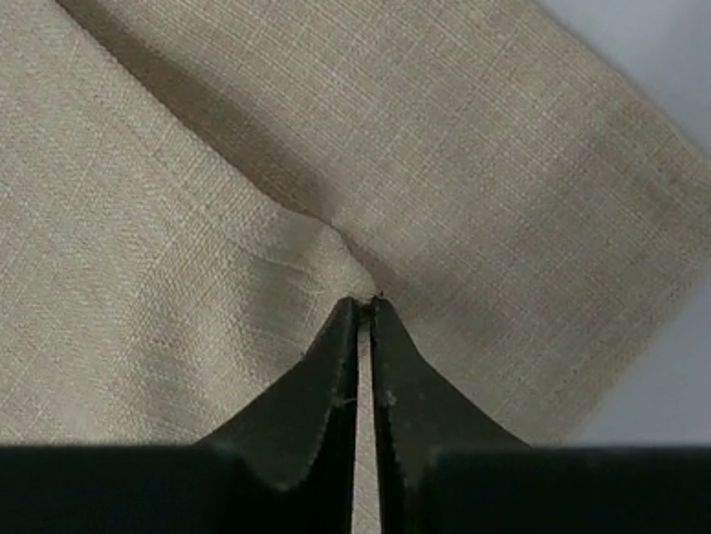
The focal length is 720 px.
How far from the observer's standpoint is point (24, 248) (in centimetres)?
16.3

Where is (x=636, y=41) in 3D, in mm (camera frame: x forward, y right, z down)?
(132, 54, -43)

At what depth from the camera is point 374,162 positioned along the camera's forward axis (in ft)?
0.479

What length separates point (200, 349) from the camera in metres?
0.162

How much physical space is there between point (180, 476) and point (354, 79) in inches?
4.63

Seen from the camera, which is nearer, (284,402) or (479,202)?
(284,402)

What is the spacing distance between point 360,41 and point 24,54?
0.071 meters

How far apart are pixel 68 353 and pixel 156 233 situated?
3.9 centimetres

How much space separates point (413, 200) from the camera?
0.147m

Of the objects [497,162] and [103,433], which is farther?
[103,433]

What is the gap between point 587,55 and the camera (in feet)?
0.435

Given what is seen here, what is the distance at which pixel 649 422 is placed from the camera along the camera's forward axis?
15.6 centimetres

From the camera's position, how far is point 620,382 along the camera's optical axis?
0.154 meters

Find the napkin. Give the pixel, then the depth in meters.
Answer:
(63,136), 0.153 meters

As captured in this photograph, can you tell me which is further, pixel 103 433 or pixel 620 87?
pixel 103 433

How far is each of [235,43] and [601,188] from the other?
0.079 metres

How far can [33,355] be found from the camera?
171 mm

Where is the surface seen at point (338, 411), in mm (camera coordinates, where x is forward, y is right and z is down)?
(93, -2, 18)
